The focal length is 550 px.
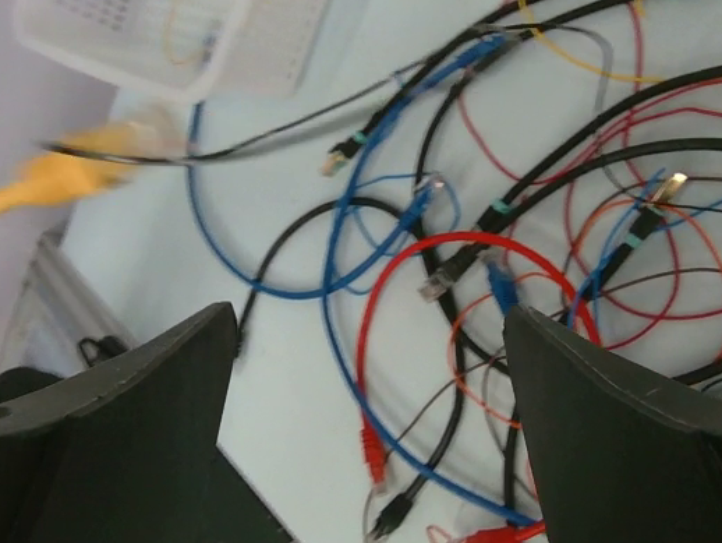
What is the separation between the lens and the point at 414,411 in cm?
36.1

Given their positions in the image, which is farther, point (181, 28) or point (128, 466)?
point (181, 28)

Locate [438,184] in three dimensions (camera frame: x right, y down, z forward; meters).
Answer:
(0.047, -0.052, 0.327)

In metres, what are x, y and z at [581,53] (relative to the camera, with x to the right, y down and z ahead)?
(0.130, -0.128, 0.312)

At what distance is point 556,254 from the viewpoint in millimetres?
313

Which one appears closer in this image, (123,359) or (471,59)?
(123,359)

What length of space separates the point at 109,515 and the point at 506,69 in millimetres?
332

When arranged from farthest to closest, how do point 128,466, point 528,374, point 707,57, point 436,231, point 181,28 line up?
point 181,28, point 436,231, point 707,57, point 528,374, point 128,466

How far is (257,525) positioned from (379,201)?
0.271 meters

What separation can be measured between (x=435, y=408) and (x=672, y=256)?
16.6 centimetres

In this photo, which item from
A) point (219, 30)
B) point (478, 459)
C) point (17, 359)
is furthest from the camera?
point (17, 359)

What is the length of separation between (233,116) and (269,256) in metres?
0.142

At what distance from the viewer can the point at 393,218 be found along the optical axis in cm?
38.2

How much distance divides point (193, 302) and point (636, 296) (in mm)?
372

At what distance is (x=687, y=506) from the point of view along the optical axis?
64 mm

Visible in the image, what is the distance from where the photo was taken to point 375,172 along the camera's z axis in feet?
1.291

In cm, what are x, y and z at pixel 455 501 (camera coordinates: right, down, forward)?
(5.8, 14.2, 33.9)

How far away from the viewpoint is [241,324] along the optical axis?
458mm

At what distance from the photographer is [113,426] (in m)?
0.083

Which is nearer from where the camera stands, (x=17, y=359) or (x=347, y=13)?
(x=347, y=13)

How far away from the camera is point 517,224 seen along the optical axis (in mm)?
328

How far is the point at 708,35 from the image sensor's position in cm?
27.4

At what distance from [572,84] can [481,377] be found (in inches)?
7.22
